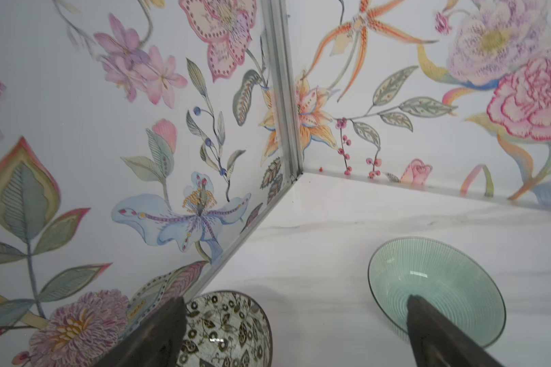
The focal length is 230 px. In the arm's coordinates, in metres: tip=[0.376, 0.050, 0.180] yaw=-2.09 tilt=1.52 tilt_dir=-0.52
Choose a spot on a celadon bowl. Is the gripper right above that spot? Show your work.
Celadon bowl: pixel (440, 285)
Going straight down, the gripper lands: below the image
Offset right in the image ≈ 0.145 m
Offset up in the image ≈ 0.107 m
Image right, in the arm's axes = (cos(yaw), sin(yaw)) = (cos(-2.09), sin(-2.09)) = (-0.496, -0.868)
Image up, in the arm's axes = (-sin(yaw), cos(yaw)) = (0.868, -0.496)
Move = offset right × image right + offset up × image up = 0.145 × (-0.496, -0.868) + 0.107 × (0.868, -0.496) = (0.021, -0.179) m
New position = tip + move = (0.376, 0.050) + (0.021, -0.179) = (0.397, -0.129) m
Distance to move = √(0.021² + (-0.179)²) = 0.180 m
Lined up (within 0.02 m)? 0.180 ≥ 0.02, so no
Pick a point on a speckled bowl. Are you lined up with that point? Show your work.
Speckled bowl: pixel (220, 342)
Going straight down, the gripper lands: below the image
Offset right in the image ≈ -0.094 m
Offset up in the image ≈ 0.074 m
Image right, in the arm's axes = (cos(yaw), sin(yaw)) = (cos(-2.09), sin(-2.09)) = (-0.496, -0.868)
Image up, in the arm's axes = (-sin(yaw), cos(yaw)) = (0.868, -0.496)
Move = offset right × image right + offset up × image up = -0.094 × (-0.496, -0.868) + 0.074 × (0.868, -0.496) = (0.111, 0.045) m
New position = tip + move = (0.376, 0.050) + (0.111, 0.045) = (0.487, 0.095) m
Distance to move = √(0.111² + 0.045²) = 0.120 m
Lined up (within 0.02 m)? 0.120 ≥ 0.02, so no
